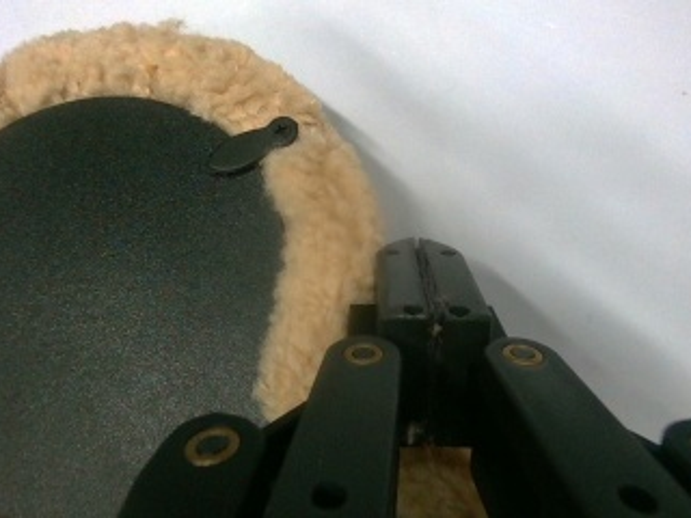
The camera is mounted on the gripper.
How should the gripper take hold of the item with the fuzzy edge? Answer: Open the jaws and pinch the soft tan border gently, keeping clear of the small dark tab.
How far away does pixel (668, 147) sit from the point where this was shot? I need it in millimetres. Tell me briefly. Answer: Maybe 123 millimeters.
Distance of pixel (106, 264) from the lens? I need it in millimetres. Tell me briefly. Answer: The camera is 103 millimeters from pixel (106, 264).
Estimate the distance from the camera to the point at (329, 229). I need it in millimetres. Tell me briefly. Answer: Somewhere near 98 millimeters.
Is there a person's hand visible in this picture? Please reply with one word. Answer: No
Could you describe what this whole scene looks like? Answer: A dark, rounded panel with a fluffy tan border rests on a plain white surface, and a small dark tab is fixed near its edge. The black jaws of a gripper with brass-colored rings at the joints reach in from the bottom, closed together beside the fluffy border.
